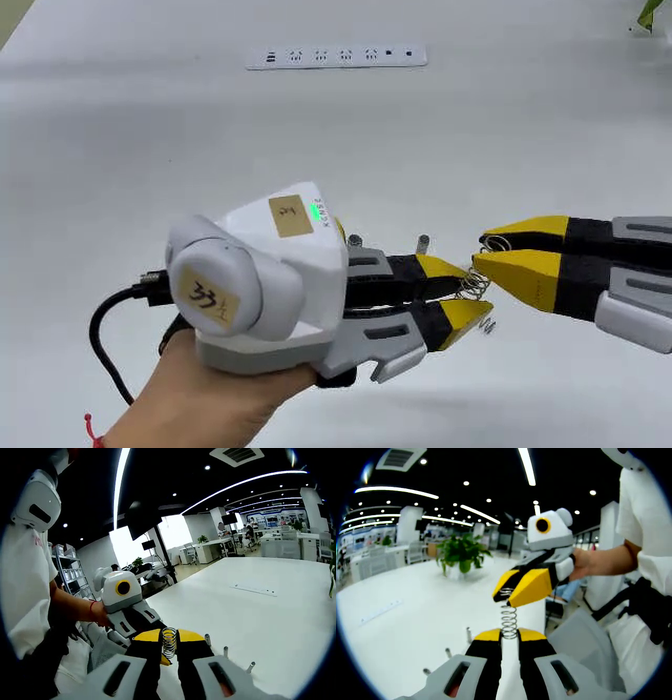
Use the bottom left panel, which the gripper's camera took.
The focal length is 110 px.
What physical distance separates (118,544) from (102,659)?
4.66 metres

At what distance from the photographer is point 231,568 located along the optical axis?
82.2cm

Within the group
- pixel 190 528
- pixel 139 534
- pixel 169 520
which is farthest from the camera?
pixel 190 528

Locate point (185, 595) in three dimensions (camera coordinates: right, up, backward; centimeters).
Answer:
(9.8, -10.7, -68.3)

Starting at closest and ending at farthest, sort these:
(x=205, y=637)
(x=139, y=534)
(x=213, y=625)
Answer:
(x=205, y=637) < (x=213, y=625) < (x=139, y=534)

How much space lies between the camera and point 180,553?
4968mm

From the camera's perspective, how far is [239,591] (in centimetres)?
49.3

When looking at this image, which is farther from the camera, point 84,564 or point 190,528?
point 190,528

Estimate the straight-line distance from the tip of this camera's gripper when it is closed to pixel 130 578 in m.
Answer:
0.11

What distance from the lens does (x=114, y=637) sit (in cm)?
77.4

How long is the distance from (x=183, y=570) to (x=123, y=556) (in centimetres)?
249.6

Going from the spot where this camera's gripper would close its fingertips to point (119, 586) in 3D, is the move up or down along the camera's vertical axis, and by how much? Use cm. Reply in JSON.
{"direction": "up", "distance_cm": 4.8}

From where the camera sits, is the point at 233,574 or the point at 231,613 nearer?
the point at 231,613

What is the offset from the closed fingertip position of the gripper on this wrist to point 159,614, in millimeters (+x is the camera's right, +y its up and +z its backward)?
(-58, -131, -445)

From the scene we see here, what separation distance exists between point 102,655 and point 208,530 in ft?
22.21

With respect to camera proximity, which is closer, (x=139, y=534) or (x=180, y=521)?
(x=139, y=534)

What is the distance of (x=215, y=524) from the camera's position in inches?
208.82

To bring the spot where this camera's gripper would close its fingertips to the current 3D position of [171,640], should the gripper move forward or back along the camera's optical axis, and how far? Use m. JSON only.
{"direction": "back", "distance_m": 0.023}

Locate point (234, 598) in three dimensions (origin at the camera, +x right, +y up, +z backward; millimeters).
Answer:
(310, -95, -464)

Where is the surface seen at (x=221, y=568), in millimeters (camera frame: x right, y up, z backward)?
(455, 86, -907)

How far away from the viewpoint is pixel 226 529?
12.910 feet

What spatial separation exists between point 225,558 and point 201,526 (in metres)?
5.33

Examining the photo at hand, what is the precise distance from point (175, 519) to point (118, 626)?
5.80 m

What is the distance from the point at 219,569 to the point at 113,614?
35.73 inches

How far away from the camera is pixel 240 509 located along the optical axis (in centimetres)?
500.7

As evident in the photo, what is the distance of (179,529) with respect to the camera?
5.19m

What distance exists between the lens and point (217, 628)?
1.128 feet
